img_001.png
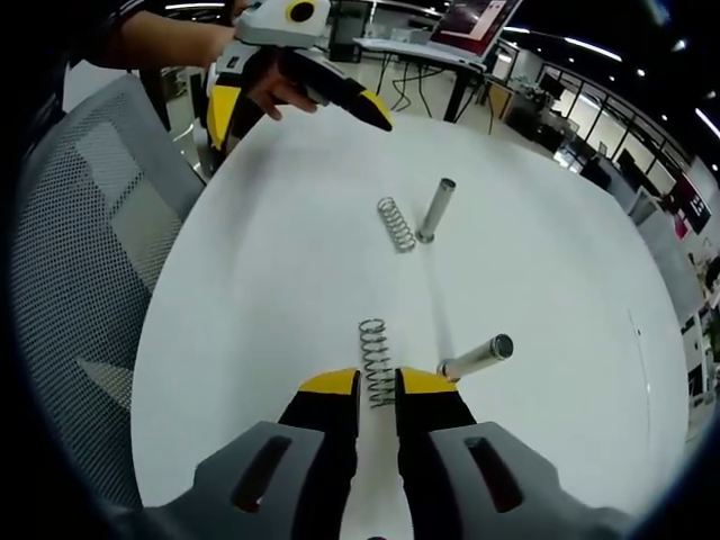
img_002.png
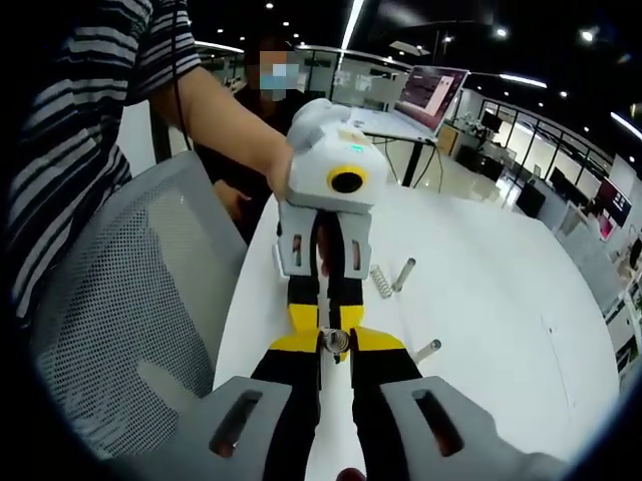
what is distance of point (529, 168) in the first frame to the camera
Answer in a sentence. The camera sees point (529, 168) in the first frame at a depth of 37.3 centimeters.
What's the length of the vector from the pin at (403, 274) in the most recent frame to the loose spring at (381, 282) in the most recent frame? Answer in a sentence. Taking depth into account, the pin at (403, 274) in the most recent frame and the loose spring at (381, 282) in the most recent frame are 3.8 centimeters apart.
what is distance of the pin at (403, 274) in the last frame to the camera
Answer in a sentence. The pin at (403, 274) in the last frame appears at a camera distance of 26.8 centimeters.
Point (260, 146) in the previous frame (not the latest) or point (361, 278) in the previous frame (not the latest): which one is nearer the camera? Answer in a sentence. Of point (260, 146) in the previous frame (not the latest) and point (361, 278) in the previous frame (not the latest), the camera is closer to point (361, 278) in the previous frame (not the latest).
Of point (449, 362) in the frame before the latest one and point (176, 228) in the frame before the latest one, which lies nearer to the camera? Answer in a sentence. Comparing how far point (449, 362) in the frame before the latest one and point (176, 228) in the frame before the latest one are from the camera, the nearer is point (449, 362) in the frame before the latest one.
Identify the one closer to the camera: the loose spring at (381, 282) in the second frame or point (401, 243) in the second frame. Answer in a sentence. Comparing the loose spring at (381, 282) in the second frame with point (401, 243) in the second frame, the nearer to the camera is the loose spring at (381, 282) in the second frame.
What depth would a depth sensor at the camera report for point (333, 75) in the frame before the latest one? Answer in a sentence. In camera coordinates, point (333, 75) in the frame before the latest one has a depth of 16.8 centimeters.
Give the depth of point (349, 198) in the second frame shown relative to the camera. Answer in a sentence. Point (349, 198) in the second frame shown sits 16.1 centimeters from the camera.
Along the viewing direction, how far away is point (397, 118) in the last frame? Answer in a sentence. Point (397, 118) in the last frame is at a depth of 65.8 centimeters.
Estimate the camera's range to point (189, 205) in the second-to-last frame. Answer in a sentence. The scene depth at point (189, 205) in the second-to-last frame is 19.2 centimeters.
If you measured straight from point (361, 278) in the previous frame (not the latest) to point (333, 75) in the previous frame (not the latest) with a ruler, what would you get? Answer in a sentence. The 3D distance between point (361, 278) in the previous frame (not the latest) and point (333, 75) in the previous frame (not the latest) comes to 18.8 centimeters.
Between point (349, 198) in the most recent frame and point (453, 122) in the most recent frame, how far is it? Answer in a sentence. The real-world distance between point (453, 122) in the most recent frame and point (349, 198) in the most recent frame is approximately 569.2 centimeters.
